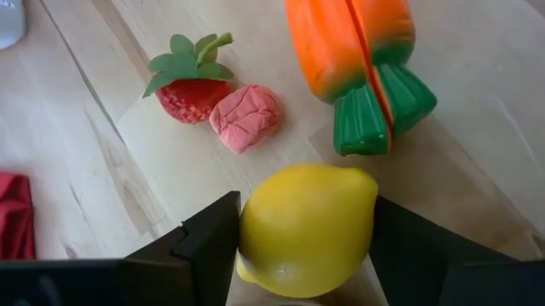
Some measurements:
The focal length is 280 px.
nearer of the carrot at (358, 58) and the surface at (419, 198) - the carrot at (358, 58)
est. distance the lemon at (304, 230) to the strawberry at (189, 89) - 80 mm
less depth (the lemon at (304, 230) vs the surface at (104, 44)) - the lemon at (304, 230)
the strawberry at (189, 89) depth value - 124 mm
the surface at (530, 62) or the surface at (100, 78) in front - the surface at (530, 62)
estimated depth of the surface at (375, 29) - 85 mm
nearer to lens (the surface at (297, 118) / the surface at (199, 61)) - the surface at (199, 61)
